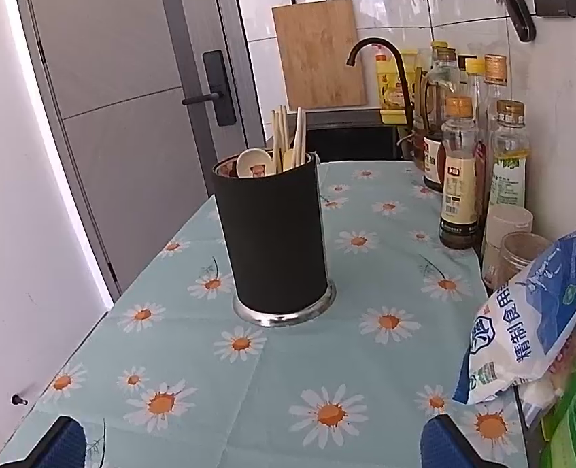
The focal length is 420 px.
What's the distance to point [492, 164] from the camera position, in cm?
About 45.7 cm

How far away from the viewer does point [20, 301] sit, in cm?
About 146.4 cm

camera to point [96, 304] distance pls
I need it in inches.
About 76.3 in

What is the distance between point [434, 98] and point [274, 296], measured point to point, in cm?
About 48.1 cm

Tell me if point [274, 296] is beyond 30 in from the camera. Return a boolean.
False

